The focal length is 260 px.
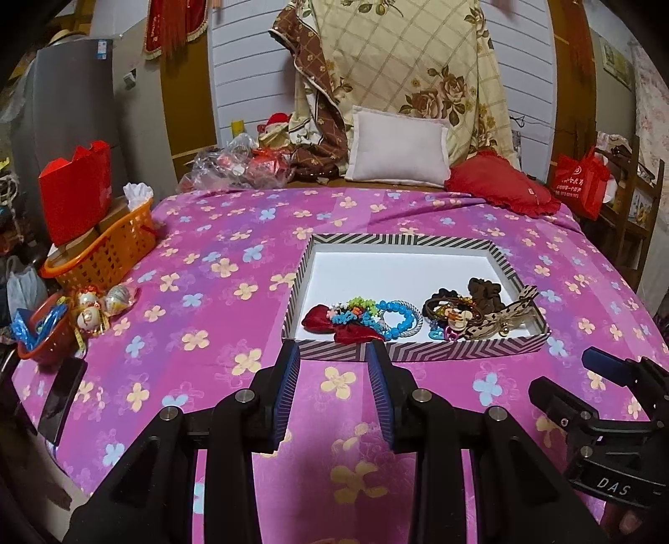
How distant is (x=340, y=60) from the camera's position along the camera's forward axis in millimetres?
733

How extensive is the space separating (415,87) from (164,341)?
3.740 feet

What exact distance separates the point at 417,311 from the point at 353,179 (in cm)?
70.2

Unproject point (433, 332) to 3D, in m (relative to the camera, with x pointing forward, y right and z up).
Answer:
(0.286, 0.117, -0.061)

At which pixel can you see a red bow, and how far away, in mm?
(322,320), 294 mm

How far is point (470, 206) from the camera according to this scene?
2.006 ft

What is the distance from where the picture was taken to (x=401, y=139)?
857 millimetres

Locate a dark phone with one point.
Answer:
[63,398]

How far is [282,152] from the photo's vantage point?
2.981ft

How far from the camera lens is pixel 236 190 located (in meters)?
0.777

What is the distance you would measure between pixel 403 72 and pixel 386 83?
0.090 meters

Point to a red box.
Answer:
[75,197]

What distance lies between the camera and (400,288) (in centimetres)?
35.8

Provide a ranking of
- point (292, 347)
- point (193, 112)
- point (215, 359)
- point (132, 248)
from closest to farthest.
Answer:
1. point (292, 347)
2. point (215, 359)
3. point (132, 248)
4. point (193, 112)

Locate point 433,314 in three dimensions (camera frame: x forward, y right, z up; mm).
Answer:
(294, 120, -41)

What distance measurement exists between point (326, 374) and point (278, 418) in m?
0.188

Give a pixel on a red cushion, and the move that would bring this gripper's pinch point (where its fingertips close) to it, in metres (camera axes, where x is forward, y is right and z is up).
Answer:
(502, 184), offset (0.513, 0.527, 0.337)

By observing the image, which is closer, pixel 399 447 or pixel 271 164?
pixel 399 447

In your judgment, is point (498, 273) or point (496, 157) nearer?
point (498, 273)

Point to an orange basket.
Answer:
[109, 245]

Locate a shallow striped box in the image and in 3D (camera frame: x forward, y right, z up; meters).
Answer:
(418,350), at (0.244, 0.085, -0.070)

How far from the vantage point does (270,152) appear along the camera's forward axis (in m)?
0.889

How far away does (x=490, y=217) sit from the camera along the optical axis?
0.559m
